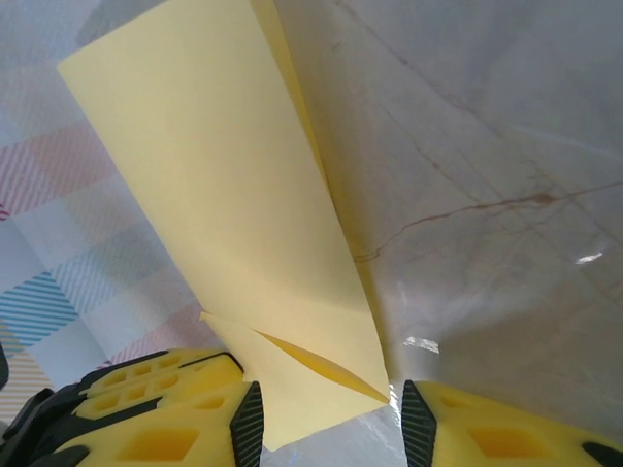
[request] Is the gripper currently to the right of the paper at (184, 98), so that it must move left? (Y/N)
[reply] Y
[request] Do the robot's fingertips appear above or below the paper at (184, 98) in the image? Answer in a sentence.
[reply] In the image, the robot's fingertips are below the paper at (184, 98).
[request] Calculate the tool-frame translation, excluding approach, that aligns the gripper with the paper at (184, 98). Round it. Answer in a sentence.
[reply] The alignment correction needed for the paper at (184, 98) in gripper coordinates is 4 cm left and 6 cm up.
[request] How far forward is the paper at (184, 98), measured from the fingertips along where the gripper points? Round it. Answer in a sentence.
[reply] The approach-axis offset between the TCP and the paper at (184, 98) is 4 cm.
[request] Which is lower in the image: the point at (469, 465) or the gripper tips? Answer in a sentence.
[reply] The point at (469, 465) is lower in the image.
